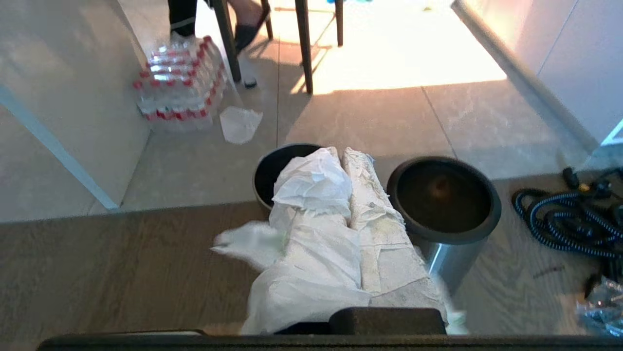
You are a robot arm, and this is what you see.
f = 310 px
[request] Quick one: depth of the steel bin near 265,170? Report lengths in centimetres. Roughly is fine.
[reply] 71 cm
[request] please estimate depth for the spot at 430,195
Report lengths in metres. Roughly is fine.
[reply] 0.66 m
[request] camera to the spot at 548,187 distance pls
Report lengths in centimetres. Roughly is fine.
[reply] 96 cm
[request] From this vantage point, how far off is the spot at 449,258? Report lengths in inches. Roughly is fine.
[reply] 23 in
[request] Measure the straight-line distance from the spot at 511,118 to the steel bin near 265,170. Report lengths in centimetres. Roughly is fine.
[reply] 98 cm
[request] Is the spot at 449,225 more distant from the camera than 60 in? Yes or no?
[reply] no
